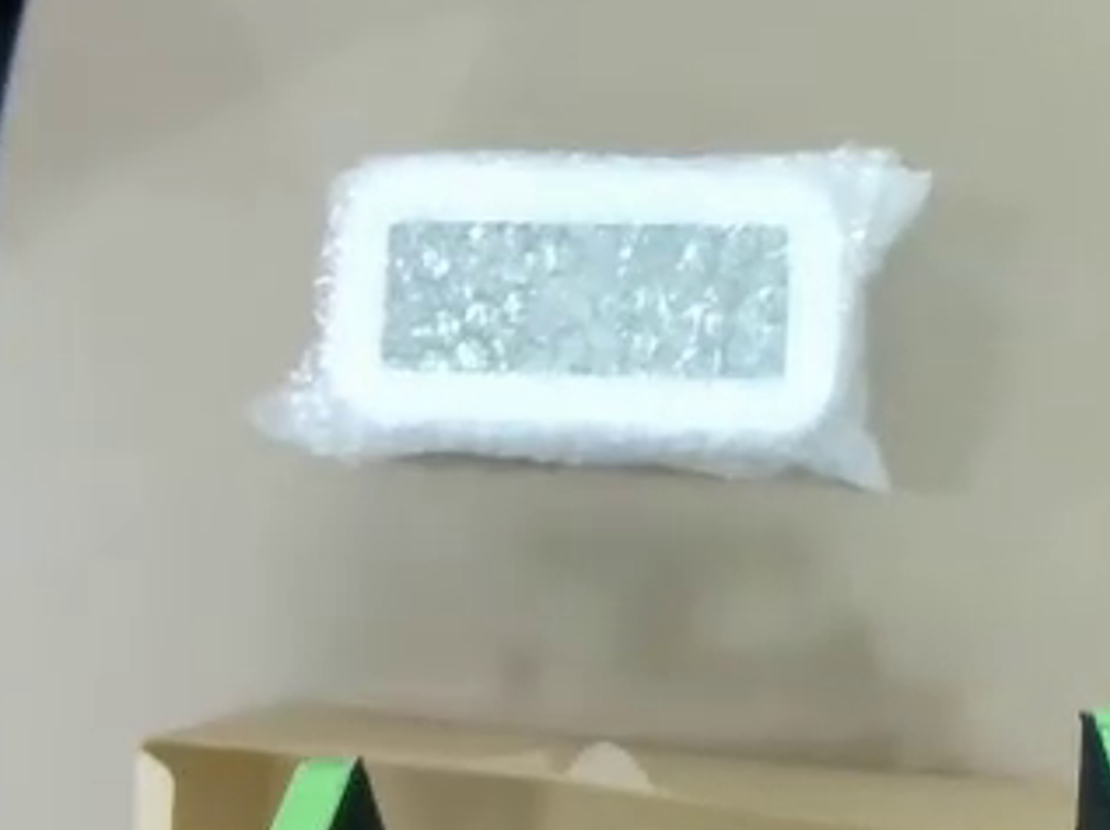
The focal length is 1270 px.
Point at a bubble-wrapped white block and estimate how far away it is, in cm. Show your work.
Pixel: (544, 306)
Opposite edges: (320, 288), (862, 318)
Apparent span = √((862 - 320)² + (318 - 288)²) = 543 px
Actual span ≈ 14.6 cm
Depth = focal length · actual span / apparent span = 1270 · 14.6 / 543 = 34.1 cm
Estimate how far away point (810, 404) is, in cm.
32.5
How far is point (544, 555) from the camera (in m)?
0.382
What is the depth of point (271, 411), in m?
0.349
